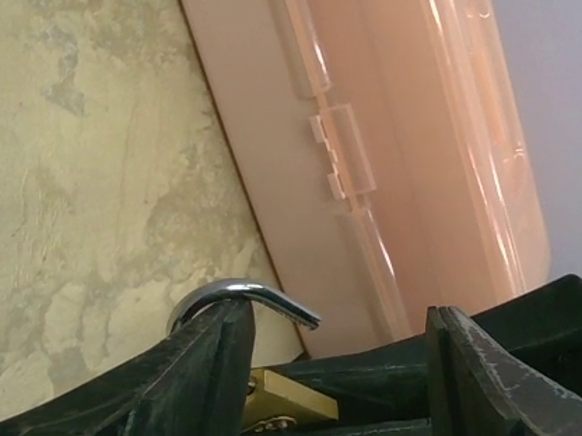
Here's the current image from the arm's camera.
**Question:** What's farther from the viewpoint: the surface at (x=319, y=403) or the surface at (x=230, y=94)?
**Answer:** the surface at (x=230, y=94)

**Question:** What's farther from the viewpoint: the surface at (x=547, y=101) or the surface at (x=197, y=4)?
**Answer:** the surface at (x=547, y=101)

**Question:** What's farther from the viewpoint: the surface at (x=530, y=196) or the surface at (x=367, y=55)?
**Answer:** the surface at (x=530, y=196)

**Question:** Is the surface at (x=80, y=165) more than 73 centimeters from where the picture was taken?
**Answer:** no

**Question:** How far is the surface at (x=547, y=101) from the surface at (x=230, y=94)?
**Answer:** 34.8 centimeters

**Question:** what's the real distance the surface at (x=319, y=403) to the surface at (x=80, y=165)
**Answer:** 28.0 centimeters

